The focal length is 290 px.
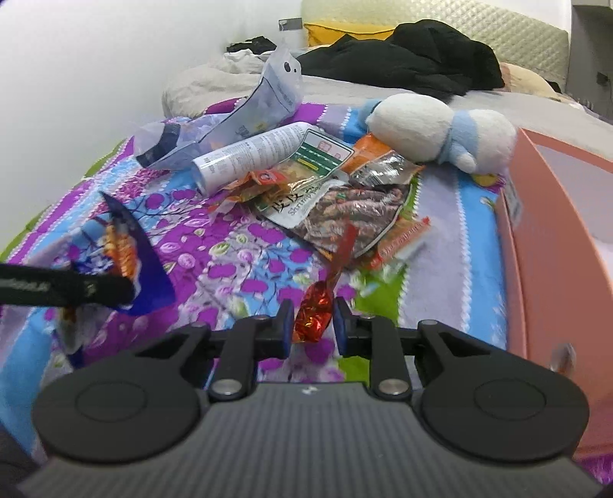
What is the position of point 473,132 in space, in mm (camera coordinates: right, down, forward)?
(218, -141, 321)

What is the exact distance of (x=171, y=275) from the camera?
0.25 m

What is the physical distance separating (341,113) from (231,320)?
415 mm

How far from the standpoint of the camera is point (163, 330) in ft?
0.66

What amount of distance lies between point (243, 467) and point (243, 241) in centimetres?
25.9

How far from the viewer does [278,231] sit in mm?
310

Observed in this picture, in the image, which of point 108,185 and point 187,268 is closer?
point 187,268

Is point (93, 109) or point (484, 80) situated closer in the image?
point (484, 80)

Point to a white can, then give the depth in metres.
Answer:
(245, 157), 0.374 metres

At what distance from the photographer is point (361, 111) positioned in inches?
17.61

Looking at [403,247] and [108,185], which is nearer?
[403,247]

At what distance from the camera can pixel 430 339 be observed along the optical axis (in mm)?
77

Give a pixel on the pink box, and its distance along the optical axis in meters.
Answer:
[556, 230], 0.141 meters

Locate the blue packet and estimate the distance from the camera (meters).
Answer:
(130, 253), 0.174 meters

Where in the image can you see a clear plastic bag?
[268,100]

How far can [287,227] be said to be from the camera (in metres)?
0.30

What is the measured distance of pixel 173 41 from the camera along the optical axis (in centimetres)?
108.9

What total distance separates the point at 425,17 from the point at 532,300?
1.82m

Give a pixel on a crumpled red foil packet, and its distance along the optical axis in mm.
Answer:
(316, 310), 137 mm

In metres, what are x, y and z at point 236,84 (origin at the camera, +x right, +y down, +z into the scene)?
(-0.201, -0.409, 0.667)

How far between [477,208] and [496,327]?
0.565 ft

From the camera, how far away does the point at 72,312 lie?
11.9 centimetres
